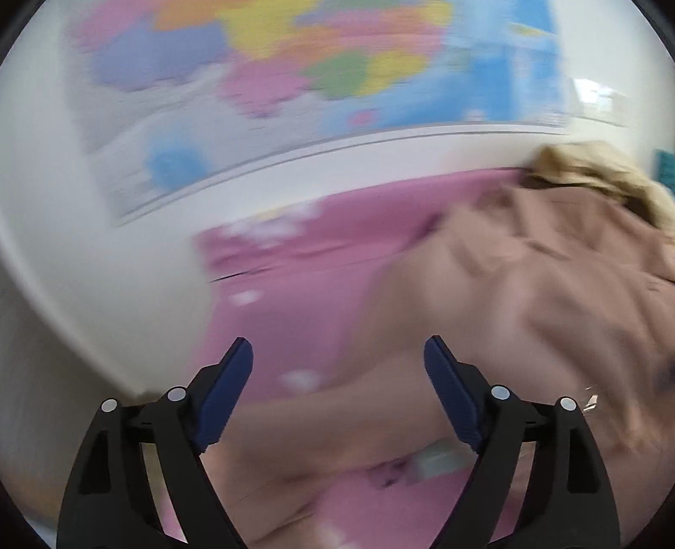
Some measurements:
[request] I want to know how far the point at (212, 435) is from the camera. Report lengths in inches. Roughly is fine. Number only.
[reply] 3
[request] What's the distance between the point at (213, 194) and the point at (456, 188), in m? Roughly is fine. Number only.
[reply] 0.39
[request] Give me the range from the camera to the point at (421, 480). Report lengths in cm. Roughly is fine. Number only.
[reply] 16
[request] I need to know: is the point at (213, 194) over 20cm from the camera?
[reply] Yes.
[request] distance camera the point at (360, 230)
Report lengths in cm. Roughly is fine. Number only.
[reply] 42
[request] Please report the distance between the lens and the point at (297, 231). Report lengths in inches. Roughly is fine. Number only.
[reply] 17
